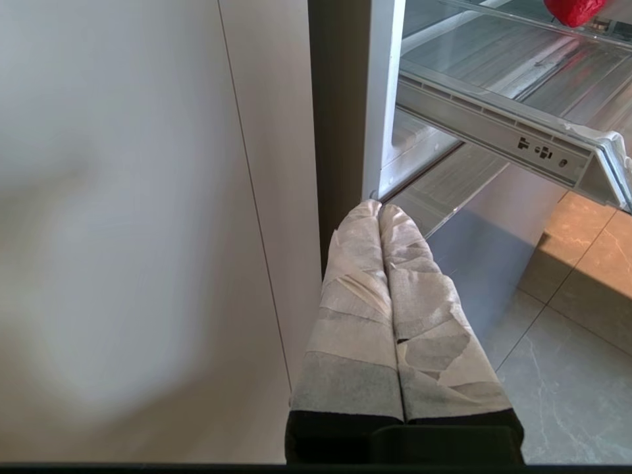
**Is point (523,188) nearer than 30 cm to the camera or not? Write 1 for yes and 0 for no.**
0

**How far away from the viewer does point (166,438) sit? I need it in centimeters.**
42.8 cm, roughly.

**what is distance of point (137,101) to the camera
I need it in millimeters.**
Looks like 236 mm.

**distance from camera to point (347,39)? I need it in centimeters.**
Point (347,39) sits about 32.4 cm away.

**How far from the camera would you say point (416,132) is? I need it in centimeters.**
Roughly 45.3 cm from the viewpoint.

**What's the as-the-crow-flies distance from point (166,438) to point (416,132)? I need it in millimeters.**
Just about 400 mm.

